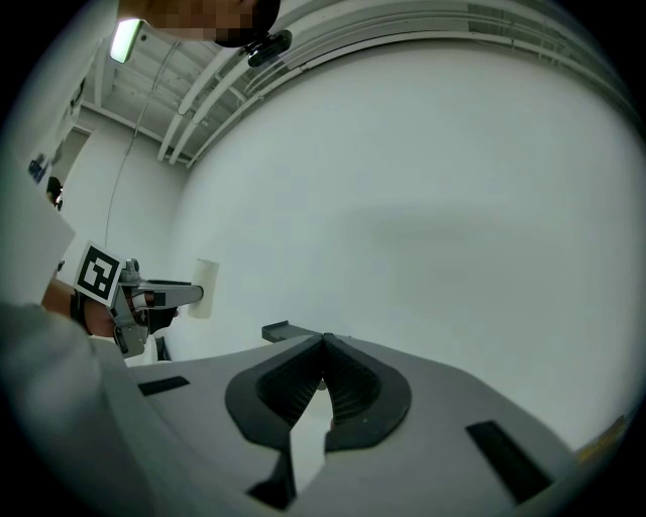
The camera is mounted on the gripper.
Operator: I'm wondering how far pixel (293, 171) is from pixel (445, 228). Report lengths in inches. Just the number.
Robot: 17.5
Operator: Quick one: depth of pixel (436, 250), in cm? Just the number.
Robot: 24.1
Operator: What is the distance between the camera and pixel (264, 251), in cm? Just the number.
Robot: 43.9
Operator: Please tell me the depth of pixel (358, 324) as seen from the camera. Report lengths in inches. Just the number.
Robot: 11.3
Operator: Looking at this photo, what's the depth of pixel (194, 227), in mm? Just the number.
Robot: 821
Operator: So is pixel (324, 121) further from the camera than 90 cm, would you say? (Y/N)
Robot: N
